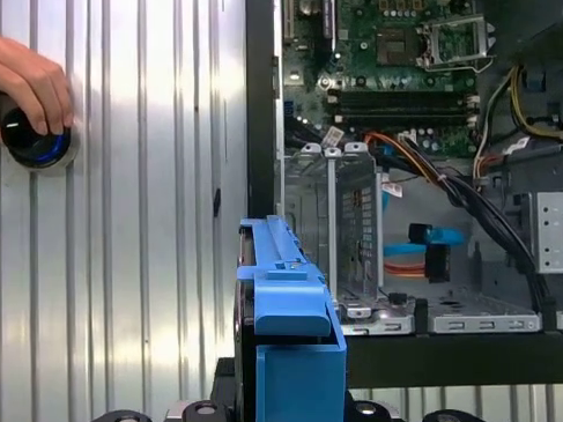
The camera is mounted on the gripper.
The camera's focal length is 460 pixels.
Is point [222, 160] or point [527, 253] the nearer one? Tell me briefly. Point [527, 253], by the look of it.
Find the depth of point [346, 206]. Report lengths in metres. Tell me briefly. Looks like 0.470 m.
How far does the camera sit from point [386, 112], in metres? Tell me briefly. Roughly 0.486 m from the viewpoint.
